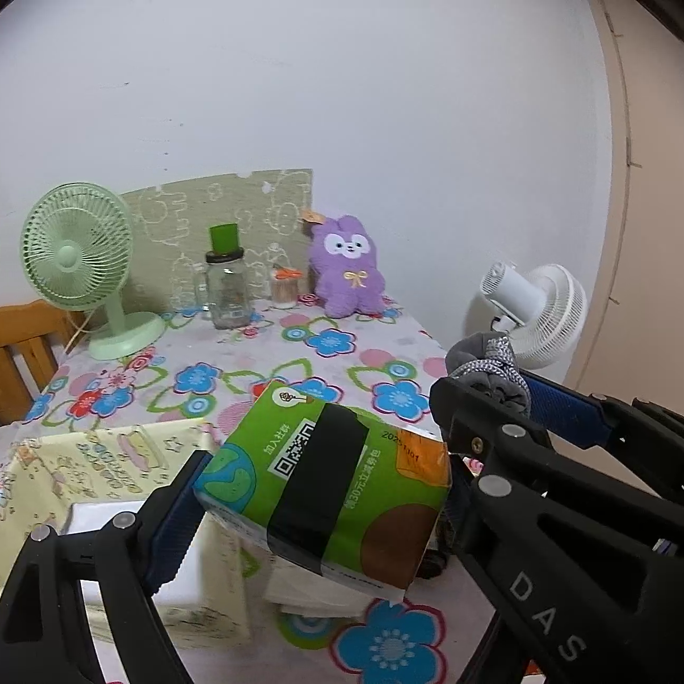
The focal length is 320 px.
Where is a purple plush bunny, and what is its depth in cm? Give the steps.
Location: (350, 269)
Endpoints: (312, 273), (377, 263)
Apparent size = √((377 − 312)² + (273 − 263)²) = 66 px
Physical size ≈ 13.0 cm
Depth = focal length × physical size ÷ apparent size = 320 × 13.0 ÷ 66 = 63.0 cm
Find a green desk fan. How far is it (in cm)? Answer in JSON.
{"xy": [79, 263], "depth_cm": 36.8}
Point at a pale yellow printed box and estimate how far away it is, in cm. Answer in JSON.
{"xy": [74, 474], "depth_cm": 22.7}
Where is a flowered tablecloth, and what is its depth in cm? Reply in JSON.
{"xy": [269, 363], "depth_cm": 48.3}
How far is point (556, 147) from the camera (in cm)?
61.1
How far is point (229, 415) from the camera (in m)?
0.385
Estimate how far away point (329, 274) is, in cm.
60.0
